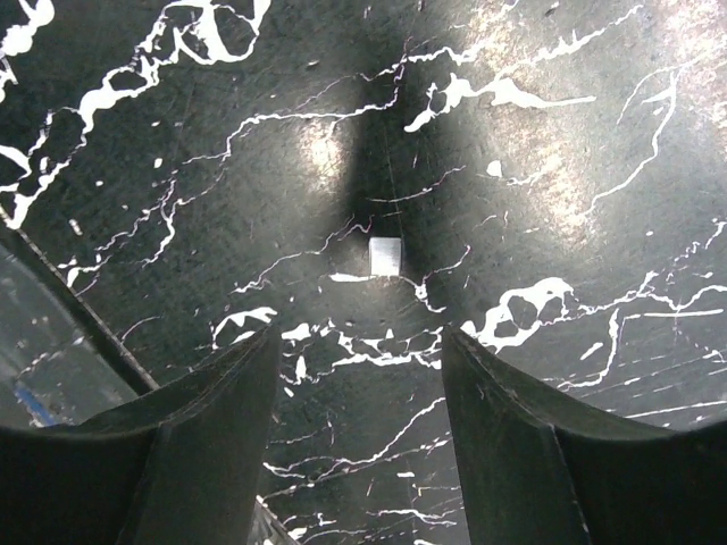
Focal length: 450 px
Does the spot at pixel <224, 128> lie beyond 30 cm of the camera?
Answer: no
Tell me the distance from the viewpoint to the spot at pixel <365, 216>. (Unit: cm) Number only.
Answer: 17.8
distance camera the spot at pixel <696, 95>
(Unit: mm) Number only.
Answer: 146
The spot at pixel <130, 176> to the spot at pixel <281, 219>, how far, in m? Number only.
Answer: 0.066
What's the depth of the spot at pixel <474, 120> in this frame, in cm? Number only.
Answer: 15.8
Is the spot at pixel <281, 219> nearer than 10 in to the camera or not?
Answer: yes
